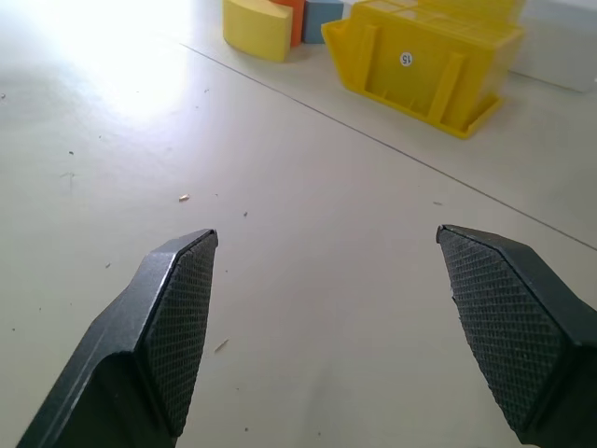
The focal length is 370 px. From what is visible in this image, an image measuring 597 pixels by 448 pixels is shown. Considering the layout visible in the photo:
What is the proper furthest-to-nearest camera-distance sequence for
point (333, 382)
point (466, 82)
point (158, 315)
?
point (466, 82) → point (333, 382) → point (158, 315)

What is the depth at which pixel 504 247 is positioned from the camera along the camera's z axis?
0.076m

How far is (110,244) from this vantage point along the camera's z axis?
195 millimetres

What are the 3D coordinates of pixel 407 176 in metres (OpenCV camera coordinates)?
(0.084, -0.035, 0.272)

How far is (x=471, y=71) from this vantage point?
0.980 ft

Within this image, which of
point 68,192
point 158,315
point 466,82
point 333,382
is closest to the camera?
point 158,315

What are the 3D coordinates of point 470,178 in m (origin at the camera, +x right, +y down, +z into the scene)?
(0.135, -0.034, 0.279)

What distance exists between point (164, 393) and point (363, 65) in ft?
1.145

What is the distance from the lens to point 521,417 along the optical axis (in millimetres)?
67

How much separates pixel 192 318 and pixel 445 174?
9.90 inches

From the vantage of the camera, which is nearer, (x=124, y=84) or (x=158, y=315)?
(x=158, y=315)

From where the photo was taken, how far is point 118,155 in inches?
9.99

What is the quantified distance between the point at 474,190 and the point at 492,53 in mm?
113

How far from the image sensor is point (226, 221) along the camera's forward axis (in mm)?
213

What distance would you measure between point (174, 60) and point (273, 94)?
123 millimetres

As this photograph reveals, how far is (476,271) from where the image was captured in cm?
8.3

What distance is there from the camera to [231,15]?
1.284 ft

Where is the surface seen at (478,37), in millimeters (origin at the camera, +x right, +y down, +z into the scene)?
(150, -151, 295)

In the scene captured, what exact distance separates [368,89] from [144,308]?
0.343 metres

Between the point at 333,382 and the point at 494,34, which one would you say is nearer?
the point at 333,382

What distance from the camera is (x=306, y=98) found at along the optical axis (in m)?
0.353
